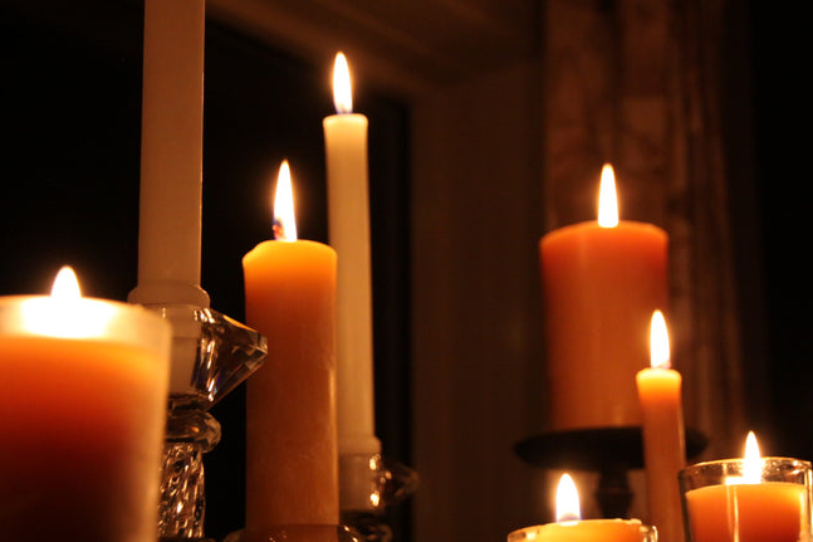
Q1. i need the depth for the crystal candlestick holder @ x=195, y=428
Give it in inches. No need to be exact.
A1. Around 30 inches.

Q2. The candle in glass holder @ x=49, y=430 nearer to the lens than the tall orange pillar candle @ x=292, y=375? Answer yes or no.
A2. Yes.

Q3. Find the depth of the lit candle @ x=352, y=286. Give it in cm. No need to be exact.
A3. Around 93 centimetres.

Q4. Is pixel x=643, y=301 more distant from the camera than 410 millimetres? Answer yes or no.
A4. Yes.

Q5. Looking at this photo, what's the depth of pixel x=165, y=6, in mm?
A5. Around 809 millimetres.

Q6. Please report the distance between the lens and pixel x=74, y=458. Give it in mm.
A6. Around 614 millimetres.

